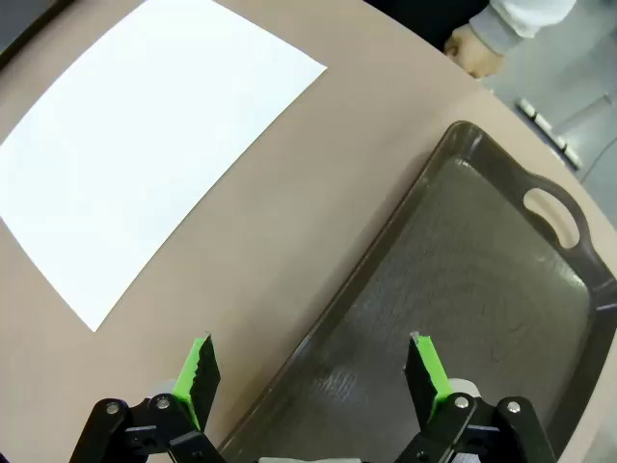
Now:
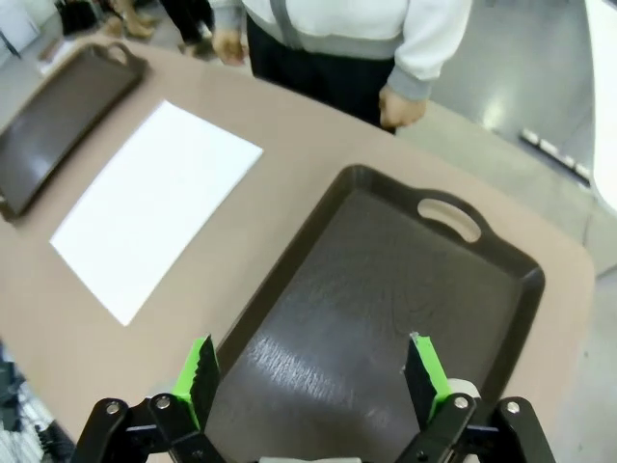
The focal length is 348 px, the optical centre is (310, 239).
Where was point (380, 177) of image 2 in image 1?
[492, 148]
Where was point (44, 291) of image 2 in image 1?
out of view
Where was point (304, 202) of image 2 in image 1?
[387, 158]
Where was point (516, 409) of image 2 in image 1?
on the gripper
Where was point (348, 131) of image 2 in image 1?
[439, 71]
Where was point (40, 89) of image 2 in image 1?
out of view
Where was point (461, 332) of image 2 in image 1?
[547, 354]
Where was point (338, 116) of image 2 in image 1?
[425, 47]
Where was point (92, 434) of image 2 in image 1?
on the gripper
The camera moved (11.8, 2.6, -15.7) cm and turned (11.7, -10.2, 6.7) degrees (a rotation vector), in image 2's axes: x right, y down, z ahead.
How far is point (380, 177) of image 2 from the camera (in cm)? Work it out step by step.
Match in image 1: (492, 148)
Lens distortion: too large to triangulate
Depth ≈ 41.1 cm
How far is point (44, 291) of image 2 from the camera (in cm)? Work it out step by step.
Match in image 1: out of view, so can't triangulate
Depth ≈ 40.4 cm
